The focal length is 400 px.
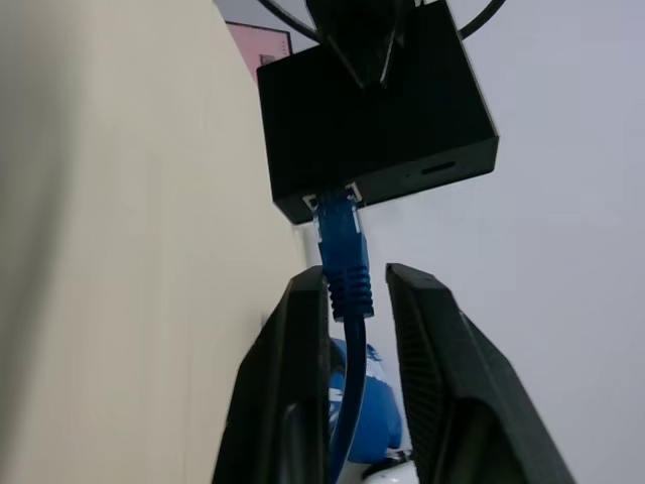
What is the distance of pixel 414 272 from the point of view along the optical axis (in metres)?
0.092

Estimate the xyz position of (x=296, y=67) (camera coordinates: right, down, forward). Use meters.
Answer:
(-0.007, -0.055, 0.122)

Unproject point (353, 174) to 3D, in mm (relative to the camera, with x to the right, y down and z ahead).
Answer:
(9, -18, 106)

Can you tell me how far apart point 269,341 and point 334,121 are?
0.220 ft

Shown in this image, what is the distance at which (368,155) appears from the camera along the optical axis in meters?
0.106

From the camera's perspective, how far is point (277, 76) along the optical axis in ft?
0.408

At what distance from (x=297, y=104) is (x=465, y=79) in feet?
0.156

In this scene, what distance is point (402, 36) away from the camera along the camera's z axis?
0.112 metres

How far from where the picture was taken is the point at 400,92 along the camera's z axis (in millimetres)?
107

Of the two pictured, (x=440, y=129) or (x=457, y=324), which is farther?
(x=440, y=129)

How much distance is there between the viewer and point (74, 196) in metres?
0.218

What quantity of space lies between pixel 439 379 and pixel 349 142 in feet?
0.226

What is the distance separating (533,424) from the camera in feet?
0.196

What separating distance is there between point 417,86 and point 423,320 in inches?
2.68

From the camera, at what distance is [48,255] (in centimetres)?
18.7

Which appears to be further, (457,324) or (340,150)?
(340,150)

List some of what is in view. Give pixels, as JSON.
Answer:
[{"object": "blue Ethernet cable", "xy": [342, 251]}]
